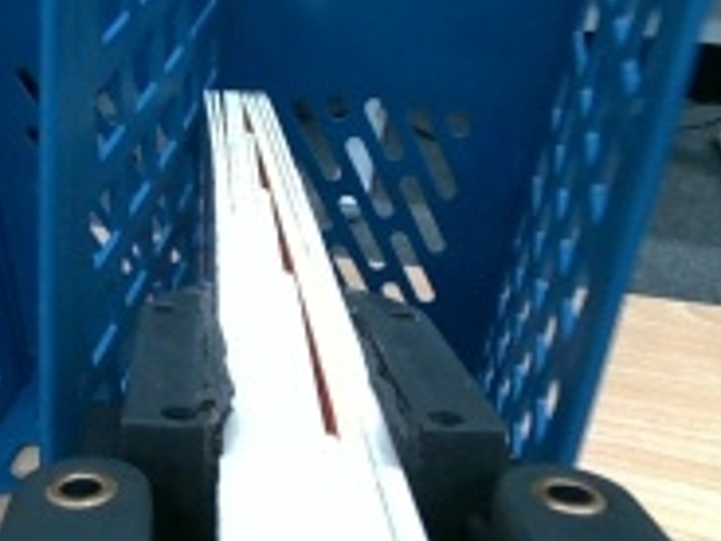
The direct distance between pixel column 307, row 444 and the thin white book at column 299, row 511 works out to 0.4 in.
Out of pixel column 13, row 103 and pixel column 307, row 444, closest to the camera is pixel column 307, row 444.
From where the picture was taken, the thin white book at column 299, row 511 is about 3.1 in away.
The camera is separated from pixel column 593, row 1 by 7.0 in.
